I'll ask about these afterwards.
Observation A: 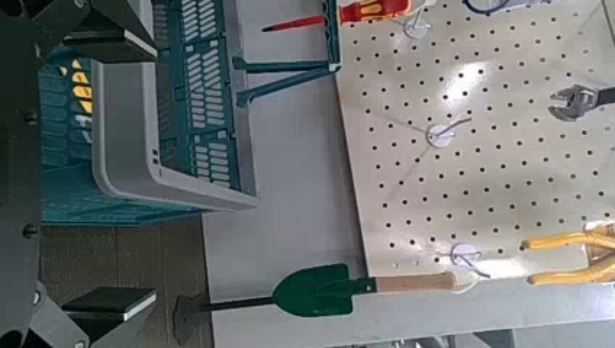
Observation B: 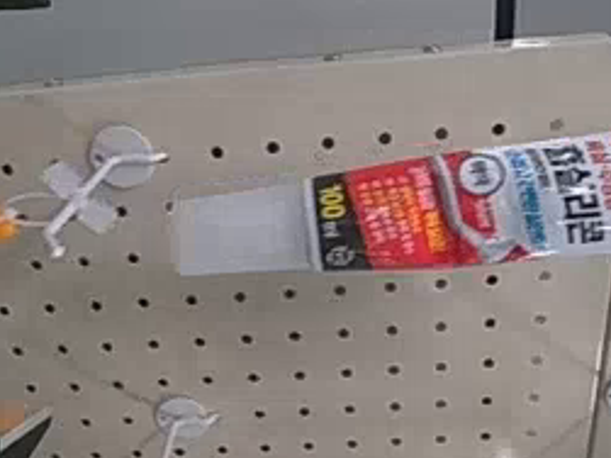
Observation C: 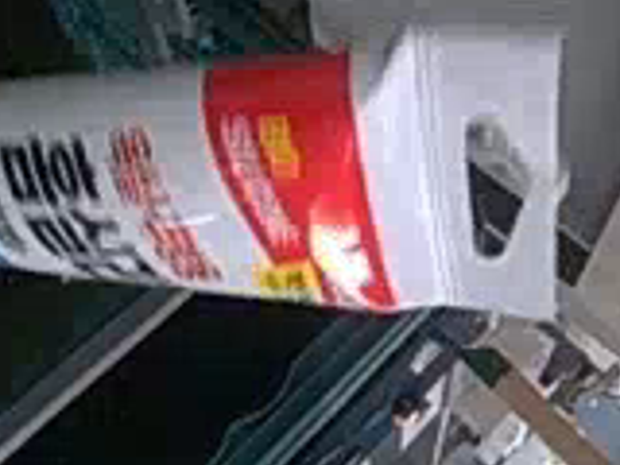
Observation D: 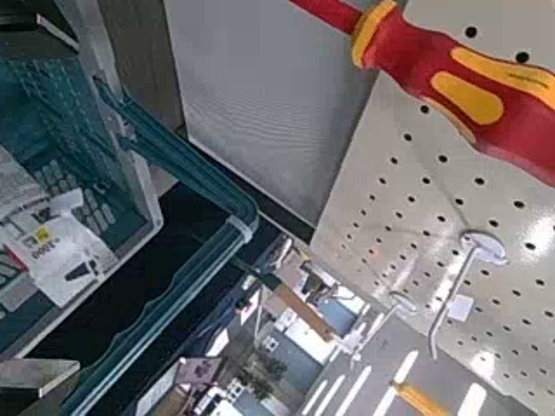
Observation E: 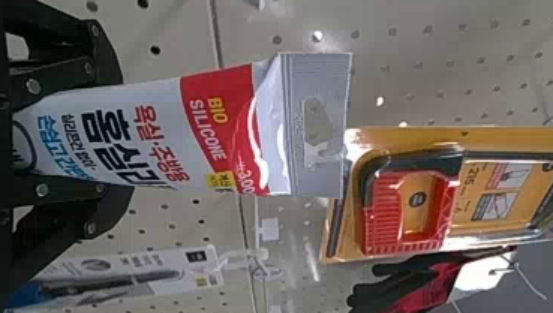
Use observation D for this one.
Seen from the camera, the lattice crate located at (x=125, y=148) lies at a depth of 26.0 centimetres.
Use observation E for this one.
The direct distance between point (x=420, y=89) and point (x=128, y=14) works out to 22.6 centimetres.
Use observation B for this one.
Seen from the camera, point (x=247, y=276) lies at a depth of 30.3 centimetres.
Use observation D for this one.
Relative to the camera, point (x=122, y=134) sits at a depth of 24.8 centimetres.
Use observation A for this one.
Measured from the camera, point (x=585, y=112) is 35.6 centimetres away.
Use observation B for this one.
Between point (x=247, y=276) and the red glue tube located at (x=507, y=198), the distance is 16.5 centimetres.
